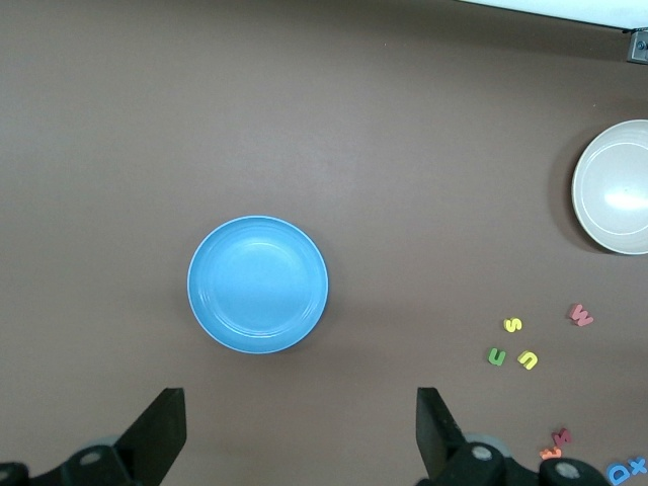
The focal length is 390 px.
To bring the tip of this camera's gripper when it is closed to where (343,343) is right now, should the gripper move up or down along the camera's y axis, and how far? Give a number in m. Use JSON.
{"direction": "down", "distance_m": 0.083}

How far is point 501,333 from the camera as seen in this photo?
1.972 feet

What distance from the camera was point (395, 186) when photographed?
57.8cm

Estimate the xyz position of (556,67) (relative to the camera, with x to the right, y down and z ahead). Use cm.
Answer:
(34.0, -26.7, 57.6)

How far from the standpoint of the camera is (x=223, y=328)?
568 mm

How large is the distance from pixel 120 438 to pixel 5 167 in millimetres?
609

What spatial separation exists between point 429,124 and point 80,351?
24.13 inches

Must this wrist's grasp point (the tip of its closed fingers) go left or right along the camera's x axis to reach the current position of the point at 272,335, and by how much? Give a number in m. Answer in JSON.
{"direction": "left", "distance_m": 0.069}

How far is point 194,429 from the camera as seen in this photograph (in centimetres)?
58.8

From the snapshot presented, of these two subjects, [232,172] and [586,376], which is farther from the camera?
[586,376]

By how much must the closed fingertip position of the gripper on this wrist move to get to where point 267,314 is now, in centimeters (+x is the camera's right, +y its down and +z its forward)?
(-7.7, 3.6, 41.2)

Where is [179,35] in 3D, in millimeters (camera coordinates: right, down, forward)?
(-208, -298, 548)

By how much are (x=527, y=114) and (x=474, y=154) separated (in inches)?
3.89

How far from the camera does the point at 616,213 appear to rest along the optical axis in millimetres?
588

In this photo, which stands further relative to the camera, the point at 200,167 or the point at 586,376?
the point at 586,376

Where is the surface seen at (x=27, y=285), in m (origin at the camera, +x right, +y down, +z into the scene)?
(-0.433, 0.054, 0.562)

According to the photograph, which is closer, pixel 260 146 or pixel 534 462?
pixel 260 146

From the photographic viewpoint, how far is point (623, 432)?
2.042 ft

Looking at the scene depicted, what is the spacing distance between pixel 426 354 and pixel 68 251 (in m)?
0.550

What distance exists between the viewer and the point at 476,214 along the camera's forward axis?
1.923 ft

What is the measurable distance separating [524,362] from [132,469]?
0.621 metres

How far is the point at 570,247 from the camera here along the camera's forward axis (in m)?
0.597

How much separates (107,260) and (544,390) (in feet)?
2.269

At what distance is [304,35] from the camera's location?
556 millimetres

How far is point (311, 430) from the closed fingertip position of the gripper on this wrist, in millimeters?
485
